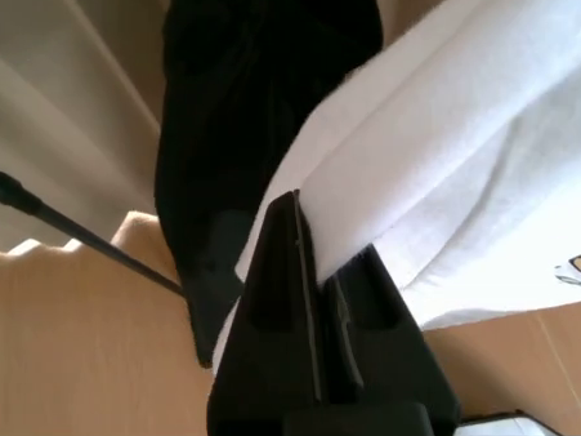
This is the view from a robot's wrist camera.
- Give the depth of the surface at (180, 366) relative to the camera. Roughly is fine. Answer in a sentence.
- In this image, the depth of the surface at (180, 366) is roughly 114 centimeters.
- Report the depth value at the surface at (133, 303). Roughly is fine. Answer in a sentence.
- The surface at (133, 303) is at a depth of 120 centimeters.
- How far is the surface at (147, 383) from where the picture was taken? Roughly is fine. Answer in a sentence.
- From where the picture was taken, the surface at (147, 383) is about 113 centimeters away.
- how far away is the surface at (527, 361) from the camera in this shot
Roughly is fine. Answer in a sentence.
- The camera depth at the surface at (527, 361) is 112 centimeters.
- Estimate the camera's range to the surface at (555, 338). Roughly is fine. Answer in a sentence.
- The camera is separated from the surface at (555, 338) by 114 centimeters.
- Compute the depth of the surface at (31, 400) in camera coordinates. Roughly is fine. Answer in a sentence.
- Relative to the camera, the surface at (31, 400) sits at a depth of 114 centimeters.
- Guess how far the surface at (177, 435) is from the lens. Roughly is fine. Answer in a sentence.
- The z-distance from the camera to the surface at (177, 435) is 108 centimeters.
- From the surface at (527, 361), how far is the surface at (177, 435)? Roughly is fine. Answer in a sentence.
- The distance from the surface at (527, 361) to the surface at (177, 435) is 96 centimeters.
